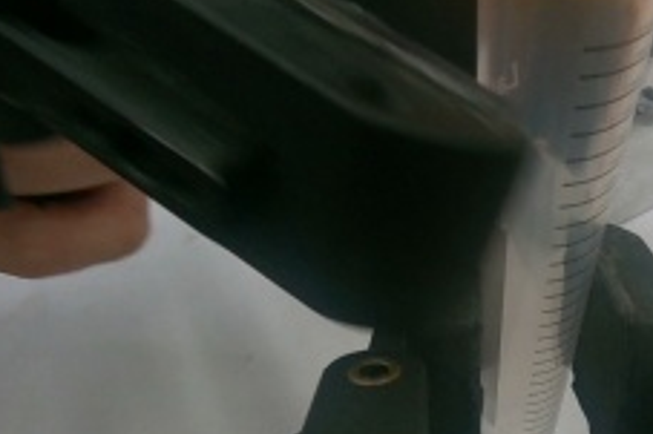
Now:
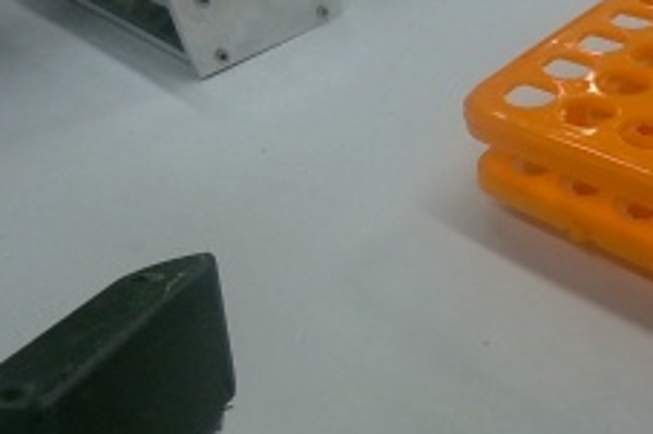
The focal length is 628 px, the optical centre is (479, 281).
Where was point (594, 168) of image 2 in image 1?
out of view
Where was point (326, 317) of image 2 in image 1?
out of view
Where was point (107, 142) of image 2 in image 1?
hidden
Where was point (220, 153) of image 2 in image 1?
hidden
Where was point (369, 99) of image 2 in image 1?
out of view
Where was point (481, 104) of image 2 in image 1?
out of view
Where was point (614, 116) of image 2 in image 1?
out of view
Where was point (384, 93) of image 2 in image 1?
out of view
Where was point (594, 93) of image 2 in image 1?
out of view
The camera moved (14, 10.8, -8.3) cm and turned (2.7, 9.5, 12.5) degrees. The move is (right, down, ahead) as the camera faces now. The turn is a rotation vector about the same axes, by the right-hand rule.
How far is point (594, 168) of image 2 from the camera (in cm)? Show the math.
Match in image 1: out of view, so can't triangulate
Estimated depth ≈ 18.9 cm
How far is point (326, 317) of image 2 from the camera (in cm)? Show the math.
Match in image 1: out of view, so can't triangulate
Estimated depth ≈ 21.2 cm
